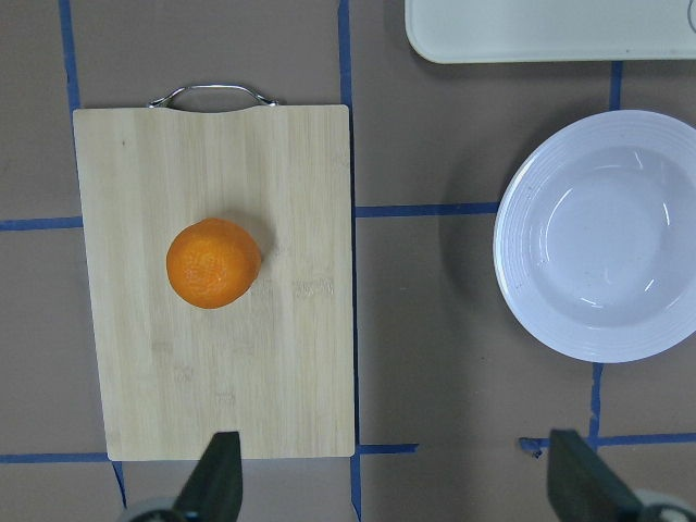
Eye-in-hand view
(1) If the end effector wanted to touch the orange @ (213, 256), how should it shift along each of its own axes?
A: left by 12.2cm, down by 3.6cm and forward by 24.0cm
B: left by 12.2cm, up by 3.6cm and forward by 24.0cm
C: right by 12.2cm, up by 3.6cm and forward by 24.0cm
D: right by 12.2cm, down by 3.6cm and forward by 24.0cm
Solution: B
